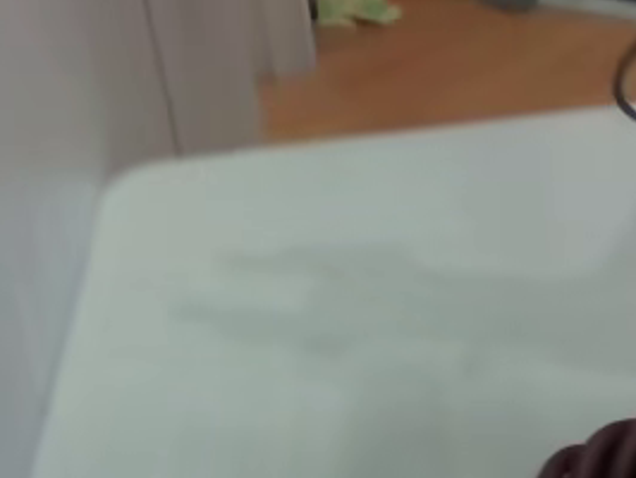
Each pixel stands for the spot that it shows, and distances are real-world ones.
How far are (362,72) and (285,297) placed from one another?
1.387 meters

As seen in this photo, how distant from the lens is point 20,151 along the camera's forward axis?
0.622m

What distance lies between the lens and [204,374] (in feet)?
2.080

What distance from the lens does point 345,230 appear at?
0.715m

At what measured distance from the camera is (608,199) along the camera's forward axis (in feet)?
2.319

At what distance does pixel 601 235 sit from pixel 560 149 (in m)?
0.080

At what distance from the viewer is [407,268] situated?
681 mm

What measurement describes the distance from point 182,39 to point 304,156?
265 millimetres

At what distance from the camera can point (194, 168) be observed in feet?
2.586

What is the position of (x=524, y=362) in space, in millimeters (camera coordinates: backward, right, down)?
(-613, 84, 51)

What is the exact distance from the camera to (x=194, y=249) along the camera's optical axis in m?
0.719

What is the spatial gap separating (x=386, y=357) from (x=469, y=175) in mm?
148

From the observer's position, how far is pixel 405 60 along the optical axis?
6.708ft

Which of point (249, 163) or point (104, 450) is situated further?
point (249, 163)

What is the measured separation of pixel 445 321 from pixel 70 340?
17.2cm

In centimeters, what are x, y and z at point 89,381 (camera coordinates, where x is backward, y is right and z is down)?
(-63.9, -10.1, 6.3)

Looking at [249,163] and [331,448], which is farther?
[249,163]

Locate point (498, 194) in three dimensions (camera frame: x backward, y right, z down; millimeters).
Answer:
(-723, 86, -21)

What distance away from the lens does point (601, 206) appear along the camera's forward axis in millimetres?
702

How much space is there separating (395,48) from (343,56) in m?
0.072
